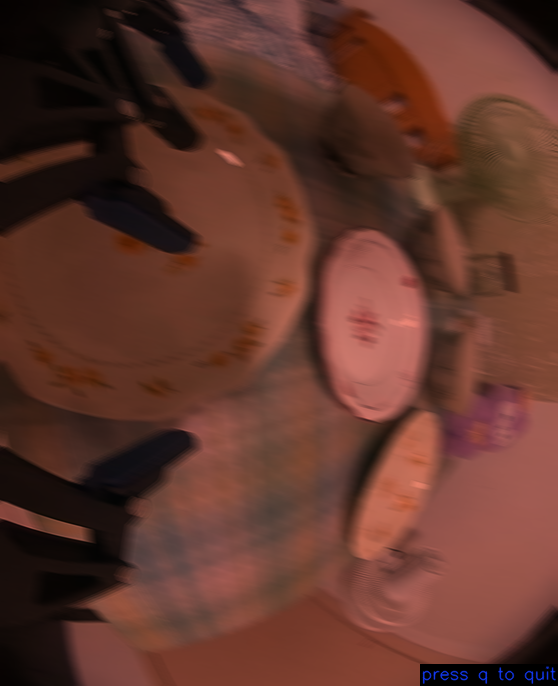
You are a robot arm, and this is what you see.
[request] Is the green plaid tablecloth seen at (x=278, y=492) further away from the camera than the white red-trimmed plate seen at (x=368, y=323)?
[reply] No.
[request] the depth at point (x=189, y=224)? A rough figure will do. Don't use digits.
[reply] One hundred fifty-three millimetres.
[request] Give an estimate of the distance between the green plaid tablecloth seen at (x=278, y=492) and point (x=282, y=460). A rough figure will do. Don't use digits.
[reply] Thirty-one millimetres.
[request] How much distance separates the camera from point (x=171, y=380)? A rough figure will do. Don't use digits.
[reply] One hundred twenty-nine millimetres.
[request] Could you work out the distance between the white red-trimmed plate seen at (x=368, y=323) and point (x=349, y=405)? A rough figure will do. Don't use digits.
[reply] Ninety-four millimetres.
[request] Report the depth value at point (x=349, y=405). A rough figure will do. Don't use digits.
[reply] One hundred ninety-one millimetres.
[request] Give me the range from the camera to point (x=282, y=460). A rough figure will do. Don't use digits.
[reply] One hundred ninety-eight millimetres.
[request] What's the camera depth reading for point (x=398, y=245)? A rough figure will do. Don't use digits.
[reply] Three hundred two millimetres.
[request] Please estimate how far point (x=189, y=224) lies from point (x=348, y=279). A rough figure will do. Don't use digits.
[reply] One hundred forty-seven millimetres.
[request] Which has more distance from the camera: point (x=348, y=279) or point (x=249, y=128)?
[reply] Point (x=348, y=279).
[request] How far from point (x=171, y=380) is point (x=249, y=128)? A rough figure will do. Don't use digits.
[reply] One hundred seventy-eight millimetres.
